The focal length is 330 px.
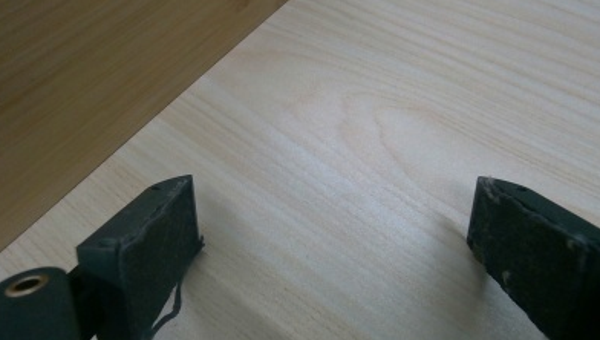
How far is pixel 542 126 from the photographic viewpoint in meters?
0.121

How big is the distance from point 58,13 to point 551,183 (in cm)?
15.1

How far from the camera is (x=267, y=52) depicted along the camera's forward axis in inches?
5.54

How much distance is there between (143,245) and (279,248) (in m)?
0.046

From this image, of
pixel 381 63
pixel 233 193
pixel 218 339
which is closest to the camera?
pixel 218 339

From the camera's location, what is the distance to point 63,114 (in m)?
0.095

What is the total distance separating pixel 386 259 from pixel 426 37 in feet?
0.332

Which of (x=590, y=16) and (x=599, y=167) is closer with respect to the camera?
(x=599, y=167)

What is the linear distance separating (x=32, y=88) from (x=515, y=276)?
4.90 inches

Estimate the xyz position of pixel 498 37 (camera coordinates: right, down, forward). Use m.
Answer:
(0.087, -0.058, 0.145)

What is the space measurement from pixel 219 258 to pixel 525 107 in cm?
12.4

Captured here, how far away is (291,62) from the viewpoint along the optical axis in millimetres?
138

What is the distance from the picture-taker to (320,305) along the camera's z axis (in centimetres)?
9.3

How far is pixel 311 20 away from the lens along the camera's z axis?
0.151 meters

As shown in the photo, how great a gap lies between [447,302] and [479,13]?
0.132 m

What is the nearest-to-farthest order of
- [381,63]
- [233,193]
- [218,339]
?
1. [218,339]
2. [233,193]
3. [381,63]

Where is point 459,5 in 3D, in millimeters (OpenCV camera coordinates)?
(76, -78, 156)

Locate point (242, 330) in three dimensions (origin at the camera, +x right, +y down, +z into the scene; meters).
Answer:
(-0.016, 0.043, 0.090)

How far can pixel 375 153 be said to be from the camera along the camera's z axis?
116 millimetres

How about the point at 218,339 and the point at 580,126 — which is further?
the point at 580,126

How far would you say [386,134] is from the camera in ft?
0.394

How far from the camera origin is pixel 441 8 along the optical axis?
0.507 feet

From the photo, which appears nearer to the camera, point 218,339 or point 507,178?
point 218,339
